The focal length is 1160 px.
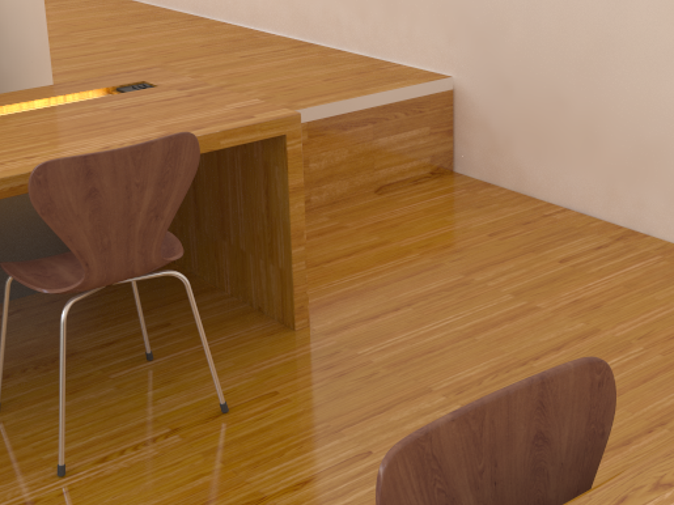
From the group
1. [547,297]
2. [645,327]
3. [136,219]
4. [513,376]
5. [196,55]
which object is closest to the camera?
[136,219]

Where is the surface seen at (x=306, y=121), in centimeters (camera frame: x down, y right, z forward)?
(-45, -10, 396)

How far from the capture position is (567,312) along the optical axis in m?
3.23

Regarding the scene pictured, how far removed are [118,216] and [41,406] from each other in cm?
63

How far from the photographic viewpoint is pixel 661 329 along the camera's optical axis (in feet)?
10.2

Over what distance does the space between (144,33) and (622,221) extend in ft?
8.25

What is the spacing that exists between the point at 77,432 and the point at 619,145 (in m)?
2.00

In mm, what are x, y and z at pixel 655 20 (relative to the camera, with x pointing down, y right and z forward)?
(-719, 987, 3523)

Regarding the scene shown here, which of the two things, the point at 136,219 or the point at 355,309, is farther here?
the point at 355,309

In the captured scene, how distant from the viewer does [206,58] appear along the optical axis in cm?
476

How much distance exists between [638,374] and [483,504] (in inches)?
62.6

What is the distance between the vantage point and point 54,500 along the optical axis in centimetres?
247

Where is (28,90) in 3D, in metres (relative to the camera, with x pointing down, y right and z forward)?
(-0.46, -0.87, 3.30)

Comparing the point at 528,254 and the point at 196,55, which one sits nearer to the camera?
the point at 528,254

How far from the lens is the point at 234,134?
2.88 m

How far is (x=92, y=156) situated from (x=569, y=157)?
6.75ft

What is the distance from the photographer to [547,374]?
142 cm

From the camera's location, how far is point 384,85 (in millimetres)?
4218

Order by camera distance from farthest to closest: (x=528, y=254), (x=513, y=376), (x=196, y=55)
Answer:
1. (x=196, y=55)
2. (x=528, y=254)
3. (x=513, y=376)

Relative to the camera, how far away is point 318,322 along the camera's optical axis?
322cm

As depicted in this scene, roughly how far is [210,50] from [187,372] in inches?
88.7

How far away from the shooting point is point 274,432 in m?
2.69

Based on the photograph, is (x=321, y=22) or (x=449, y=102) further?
(x=321, y=22)
